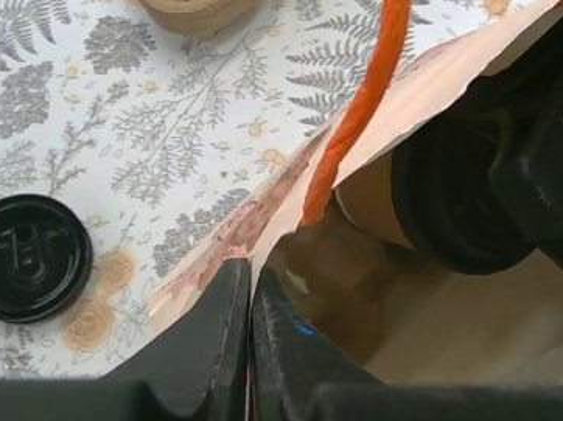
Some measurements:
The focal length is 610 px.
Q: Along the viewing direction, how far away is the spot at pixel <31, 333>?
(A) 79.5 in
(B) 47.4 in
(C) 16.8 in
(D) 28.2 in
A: (C)
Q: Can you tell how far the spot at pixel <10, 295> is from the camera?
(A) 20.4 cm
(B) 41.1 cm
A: (B)
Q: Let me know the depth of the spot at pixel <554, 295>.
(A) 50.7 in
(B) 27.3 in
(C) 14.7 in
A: (C)
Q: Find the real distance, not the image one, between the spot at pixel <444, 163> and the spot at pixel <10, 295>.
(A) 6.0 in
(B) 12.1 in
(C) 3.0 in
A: (B)
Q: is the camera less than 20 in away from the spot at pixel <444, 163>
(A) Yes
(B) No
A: (A)
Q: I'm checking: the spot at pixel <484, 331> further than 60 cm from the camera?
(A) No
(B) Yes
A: (A)
